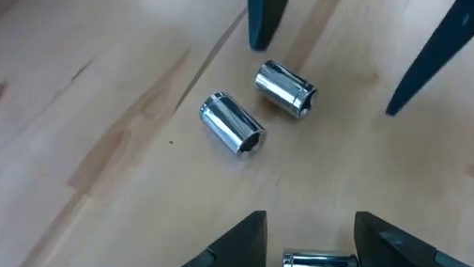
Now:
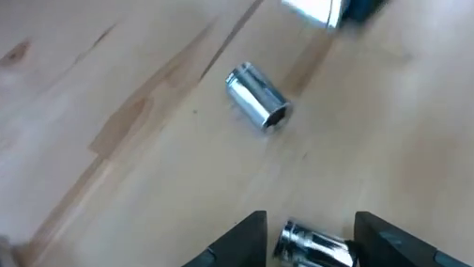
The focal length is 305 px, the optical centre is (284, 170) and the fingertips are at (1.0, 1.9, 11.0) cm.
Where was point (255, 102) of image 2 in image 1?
[229, 129]
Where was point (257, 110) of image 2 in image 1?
[232, 137]
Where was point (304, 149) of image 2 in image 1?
[279, 173]
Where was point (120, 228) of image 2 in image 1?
[101, 260]
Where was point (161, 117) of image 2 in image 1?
[139, 148]
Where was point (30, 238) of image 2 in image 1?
out of view
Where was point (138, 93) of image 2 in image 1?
[115, 126]
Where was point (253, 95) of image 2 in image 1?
[227, 122]
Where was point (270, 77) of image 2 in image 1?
[242, 104]
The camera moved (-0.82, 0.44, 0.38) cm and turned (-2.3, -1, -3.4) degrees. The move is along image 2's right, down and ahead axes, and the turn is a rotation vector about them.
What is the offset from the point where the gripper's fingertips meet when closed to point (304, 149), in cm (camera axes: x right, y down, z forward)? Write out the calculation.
Match in image 1: (279, 173)
Lens distortion: small
Without the rotation = (279, 173) rotated by (2.3, 1, 3.4) degrees = (285, 161)
Disparity in x = 285 - 304 = -19 px
Pixels from centre = 285 - 284 = 1 px
Depth = (focal length · move right - pixels from centre · move ahead) / disparity = (305 · (-0.82) - 1 · 0.38) / (-19) = (-250.1 - 0.38) / (-19) = -250.48 / (-19) = 13.2 cm
Right of the camera = (x - centre x) · depth / focal length = (304 - 284) · 13.2 / 305 = 0.9 cm
Down from the camera = (y - centre y) · depth / focal length = (149 - 170) · 13.2 / 305 = -0.9 cm
From the fingertips = (right, down, depth) - fingertips = (0.9, -0.9, 13.2) - (1.0, 1.9, 11.0) = (-0.1, -2.8, 2.2) cm
If I closed now, would that point be between the fingertips? no
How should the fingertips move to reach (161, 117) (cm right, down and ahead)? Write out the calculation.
Match in image 1: (139, 148)
Lens distortion: small, but there's too little parallax to triangulate reliably
Depth by eye ≈ 12.8 cm
Right of the camera = (x - centre x) · depth / focal length = (161 - 284) · 12.8 / 305 = -5.2 cm
Down from the camera = (y - centre y) · depth / focal length = (117 - 170) · 12.8 / 305 = -2.2 cm
From the fingertips = (right, down, depth) - fingertips = (-5.2, -2.2, 12.8) - (1.0, 1.9, 11.0) = (-6.2, -4.1, 1.8) cm
If I closed now, would that point be between the fingertips? no
